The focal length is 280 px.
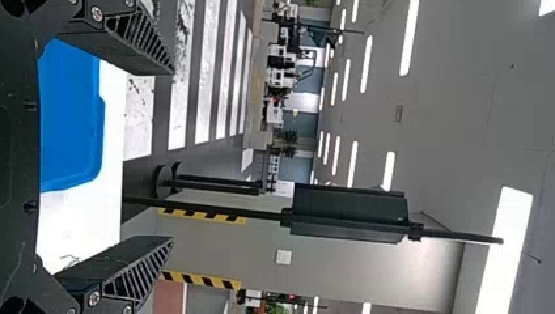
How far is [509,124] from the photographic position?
2080 millimetres

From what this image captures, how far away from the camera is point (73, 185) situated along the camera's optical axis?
1.224ft

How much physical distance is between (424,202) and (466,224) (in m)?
0.79

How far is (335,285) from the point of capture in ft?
8.19

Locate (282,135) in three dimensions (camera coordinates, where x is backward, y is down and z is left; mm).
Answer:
(-12888, -933, -190)

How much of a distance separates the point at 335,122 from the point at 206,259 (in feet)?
25.14

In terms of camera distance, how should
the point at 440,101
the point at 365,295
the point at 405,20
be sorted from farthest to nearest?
1. the point at 405,20
2. the point at 440,101
3. the point at 365,295

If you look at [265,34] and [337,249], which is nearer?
[337,249]

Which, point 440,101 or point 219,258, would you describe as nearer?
point 219,258

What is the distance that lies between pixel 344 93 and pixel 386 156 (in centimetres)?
443.5

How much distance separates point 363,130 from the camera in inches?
246.51

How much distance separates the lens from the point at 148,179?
231.0 cm

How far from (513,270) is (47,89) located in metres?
2.54

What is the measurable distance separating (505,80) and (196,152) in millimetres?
3085

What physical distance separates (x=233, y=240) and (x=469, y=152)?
7.368 feet

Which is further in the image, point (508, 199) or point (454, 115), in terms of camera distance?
point (454, 115)

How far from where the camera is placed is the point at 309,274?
8.211 feet

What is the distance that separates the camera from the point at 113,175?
1.898 ft

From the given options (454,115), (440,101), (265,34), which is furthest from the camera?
(265,34)

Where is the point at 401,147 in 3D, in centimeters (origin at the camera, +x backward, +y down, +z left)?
(-409.0, -12.7, -178.4)

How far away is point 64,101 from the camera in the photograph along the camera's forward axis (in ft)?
1.29

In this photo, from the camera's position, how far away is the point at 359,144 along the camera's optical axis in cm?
642.4

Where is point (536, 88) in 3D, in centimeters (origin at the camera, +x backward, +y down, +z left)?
(-188.2, -45.5, -173.1)
